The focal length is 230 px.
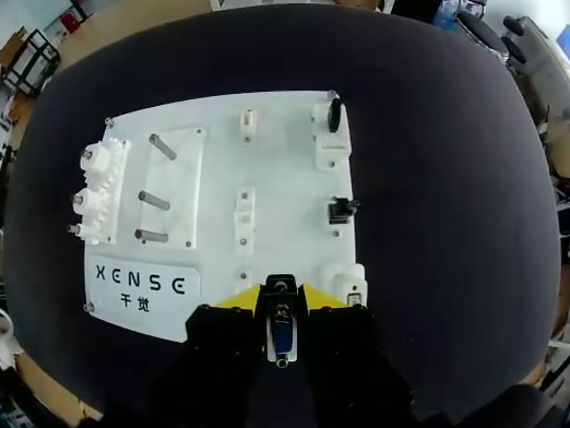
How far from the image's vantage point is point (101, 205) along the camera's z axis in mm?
189

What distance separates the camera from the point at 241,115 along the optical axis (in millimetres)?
202

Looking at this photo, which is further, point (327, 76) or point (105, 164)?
point (327, 76)

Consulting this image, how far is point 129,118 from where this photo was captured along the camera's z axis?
22.5 cm

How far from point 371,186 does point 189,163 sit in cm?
17.6

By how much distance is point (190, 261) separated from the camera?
0.194 metres

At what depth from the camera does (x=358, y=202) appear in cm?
20.3

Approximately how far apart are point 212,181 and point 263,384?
0.665 feet

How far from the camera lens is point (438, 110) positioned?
224mm

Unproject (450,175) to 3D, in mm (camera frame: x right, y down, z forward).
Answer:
(186, -42, 210)

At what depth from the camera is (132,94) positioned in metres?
0.240

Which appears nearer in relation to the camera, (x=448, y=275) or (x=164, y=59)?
(x=448, y=275)

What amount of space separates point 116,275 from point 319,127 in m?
0.252

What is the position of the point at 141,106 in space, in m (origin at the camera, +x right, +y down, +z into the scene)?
(-0.189, -0.137, 0.235)

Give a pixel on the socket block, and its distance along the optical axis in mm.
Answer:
[346, 278], 138 mm

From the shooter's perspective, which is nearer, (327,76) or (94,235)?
(94,235)

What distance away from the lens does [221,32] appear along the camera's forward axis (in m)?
0.255

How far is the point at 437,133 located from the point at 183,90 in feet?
1.023
